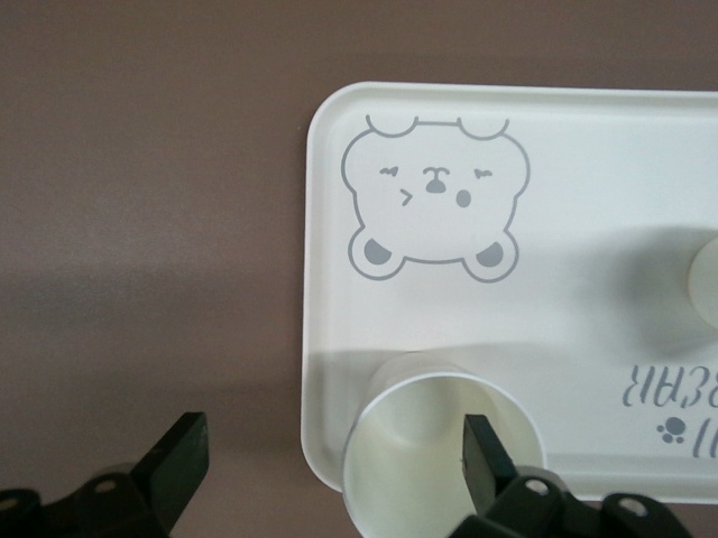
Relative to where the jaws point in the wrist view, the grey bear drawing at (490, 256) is 65 mm up.
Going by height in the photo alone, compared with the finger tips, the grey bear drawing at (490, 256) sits higher.
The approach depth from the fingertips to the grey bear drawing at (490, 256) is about 84 mm.
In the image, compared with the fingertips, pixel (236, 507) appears lower.
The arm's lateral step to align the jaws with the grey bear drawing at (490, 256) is 81 mm to the right.
